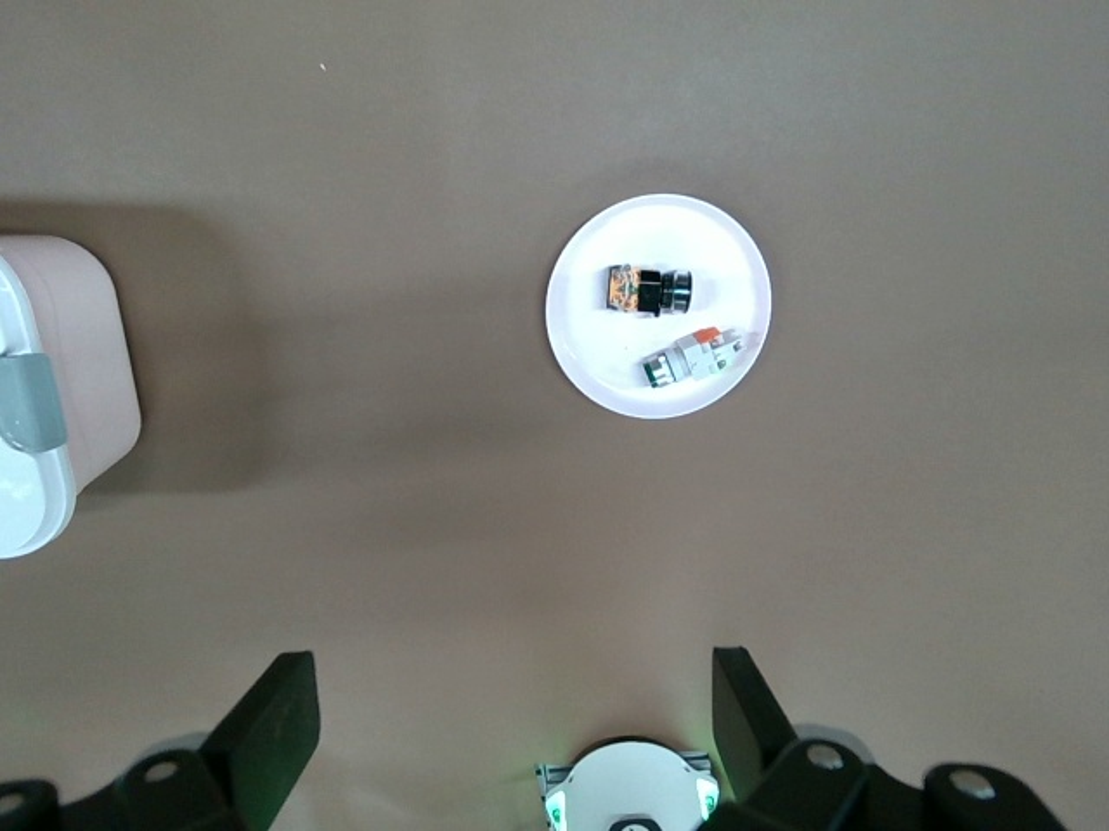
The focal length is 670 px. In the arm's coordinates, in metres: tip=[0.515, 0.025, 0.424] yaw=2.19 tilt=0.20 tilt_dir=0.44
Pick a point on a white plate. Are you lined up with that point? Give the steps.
White plate: pixel (579, 338)
Where the gripper would land: (557, 333)
Error right in the image ≈ 0.019 m
Error up in the image ≈ -0.005 m
Image right, in the arm's axes = (cos(yaw), sin(yaw)) = (cos(2.19), sin(2.19)) = (-0.580, 0.814)
Image up, in the arm's axes = (-sin(yaw), cos(yaw)) = (-0.814, -0.580)
Move = error right × image right + error up × image up = 0.019 × (-0.580, 0.814) + (-0.005) × (-0.814, -0.580) = (-0.007, 0.018) m
Goal = tip + move = (0.515, 0.025) + (-0.007, 0.018) = (0.508, 0.043) m
Distance to move = √((-0.007)² + 0.018²) = 0.019 m
Lined up (within 0.02 m)? 0.019 < 0.02, so yes
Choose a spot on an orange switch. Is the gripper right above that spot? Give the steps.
Orange switch: pixel (645, 291)
Where the gripper would land: (557, 333)
Error right in the image ≈ 0.070 m
Error up in the image ≈ 0.038 m
Image right, in the arm's axes = (cos(yaw), sin(yaw)) = (cos(2.19), sin(2.19)) = (-0.580, 0.814)
Image up, in the arm's axes = (-sin(yaw), cos(yaw)) = (-0.814, -0.580)
Move = error right × image right + error up × image up = 0.070 × (-0.580, 0.814) + 0.038 × (-0.814, -0.580) = (-0.072, 0.035) m
Goal = tip + move = (0.515, 0.025) + (-0.072, 0.035) = (0.443, 0.060) m
Distance to move = √((-0.072)² + 0.035²) = 0.080 m
Lined up (within 0.02 m)? 0.080 ≥ 0.02, so no
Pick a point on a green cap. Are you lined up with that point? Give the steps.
Green cap: pixel (693, 359)
Where the gripper would land: (557, 333)
Error right in the image ≈ 0.112 m
Error up in the image ≈ -0.018 m
Image right, in the arm's axes = (cos(yaw), sin(yaw)) = (cos(2.19), sin(2.19)) = (-0.580, 0.814)
Image up, in the arm's axes = (-sin(yaw), cos(yaw)) = (-0.814, -0.580)
Move = error right × image right + error up × image up = 0.112 × (-0.580, 0.814) + (-0.018) × (-0.814, -0.580) = (-0.050, 0.102) m
Goal = tip + move = (0.515, 0.025) + (-0.050, 0.102) = (0.465, 0.127) m
Distance to move = √((-0.050)² + 0.102²) = 0.114 m
Lined up (within 0.02 m)? 0.114 ≥ 0.02, so no
